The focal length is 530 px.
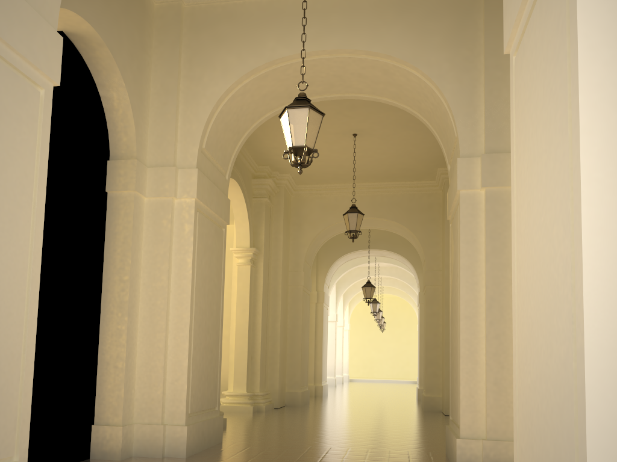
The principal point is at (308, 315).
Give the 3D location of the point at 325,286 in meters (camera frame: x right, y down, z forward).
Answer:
(0.67, -1.13, 20.60)

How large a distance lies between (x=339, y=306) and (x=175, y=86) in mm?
25860

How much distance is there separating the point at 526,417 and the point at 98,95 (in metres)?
6.59

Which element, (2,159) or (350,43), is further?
(350,43)

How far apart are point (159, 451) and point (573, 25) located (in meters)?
6.44

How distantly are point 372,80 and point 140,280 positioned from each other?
453cm

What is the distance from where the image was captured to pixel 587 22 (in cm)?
232

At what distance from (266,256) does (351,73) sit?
23.5ft

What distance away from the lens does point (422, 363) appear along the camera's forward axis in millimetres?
19363

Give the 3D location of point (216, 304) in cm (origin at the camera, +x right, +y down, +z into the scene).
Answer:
(-146, -17, 830)

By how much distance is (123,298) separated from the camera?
7.03 m

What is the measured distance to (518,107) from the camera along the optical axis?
3473 mm

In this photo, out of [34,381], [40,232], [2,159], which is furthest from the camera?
[34,381]

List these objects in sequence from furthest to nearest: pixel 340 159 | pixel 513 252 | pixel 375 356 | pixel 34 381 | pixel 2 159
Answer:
pixel 375 356
pixel 340 159
pixel 34 381
pixel 2 159
pixel 513 252

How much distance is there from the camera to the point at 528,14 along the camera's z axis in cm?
322

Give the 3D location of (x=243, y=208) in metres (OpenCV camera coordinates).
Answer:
(-1.68, -2.74, 13.52)

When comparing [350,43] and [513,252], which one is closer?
[513,252]

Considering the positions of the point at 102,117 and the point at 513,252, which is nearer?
the point at 513,252

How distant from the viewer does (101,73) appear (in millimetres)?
6791

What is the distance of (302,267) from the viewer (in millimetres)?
15811

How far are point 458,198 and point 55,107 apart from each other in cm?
506

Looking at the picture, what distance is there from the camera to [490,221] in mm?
6612

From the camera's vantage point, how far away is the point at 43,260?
19.6 ft
